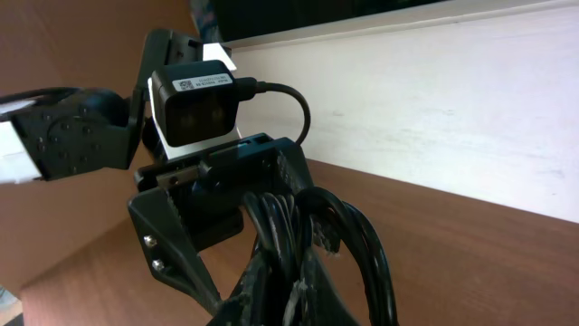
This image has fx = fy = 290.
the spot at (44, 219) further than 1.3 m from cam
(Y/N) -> N
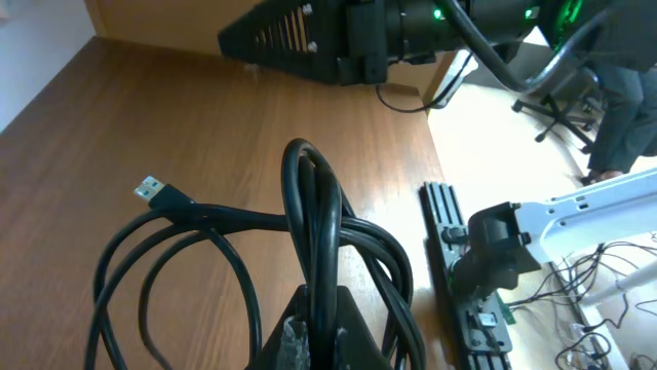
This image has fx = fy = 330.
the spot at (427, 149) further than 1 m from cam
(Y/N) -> N
